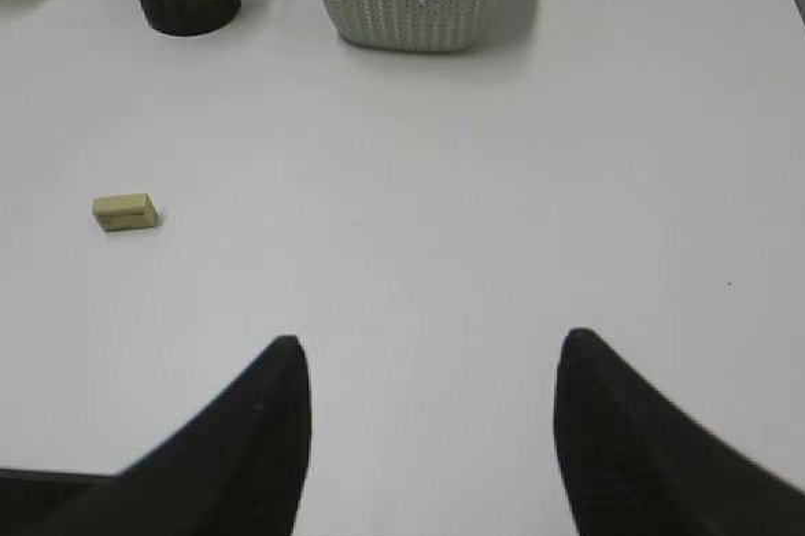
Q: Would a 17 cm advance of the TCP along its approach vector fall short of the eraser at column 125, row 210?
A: Yes.
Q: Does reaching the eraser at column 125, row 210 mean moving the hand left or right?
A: left
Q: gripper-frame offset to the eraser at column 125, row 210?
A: Left 18.2 cm, down 7.7 cm, forward 28.6 cm.
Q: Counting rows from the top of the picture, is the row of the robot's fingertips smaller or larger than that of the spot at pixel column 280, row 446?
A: Smaller.
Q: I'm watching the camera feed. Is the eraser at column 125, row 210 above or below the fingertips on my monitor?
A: Above.
